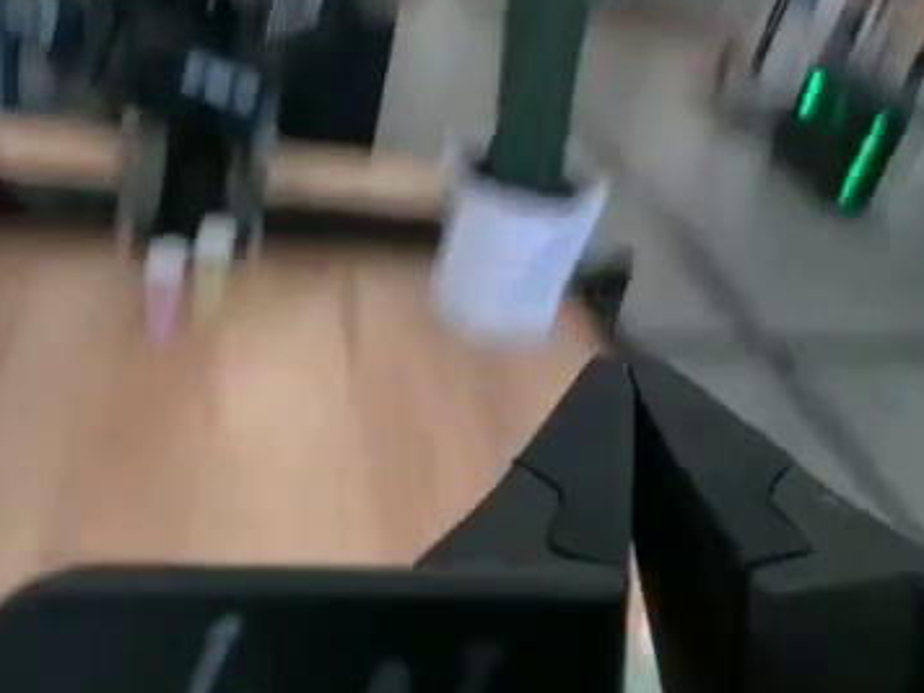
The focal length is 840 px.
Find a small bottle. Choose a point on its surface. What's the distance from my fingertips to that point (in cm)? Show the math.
Where the fingertips would meet: at (614, 406), depth ≈ 10.9 cm
Small bottle: at (164, 255), depth ≈ 61.7 cm
Forward = object depth - fingertip depth = 61.7 - 10.9 = 50.8 cm
Right of the fingertips ≈ -28.3 cm
Down from the fingertips ≈ -2.4 cm
Total distance = √(forward² + right² + down²) = √(50.8² + (-28.3)² + (-2.4)²) = 58.2 cm
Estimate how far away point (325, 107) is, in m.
2.673
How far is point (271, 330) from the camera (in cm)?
67.4
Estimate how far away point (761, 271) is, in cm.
306.4
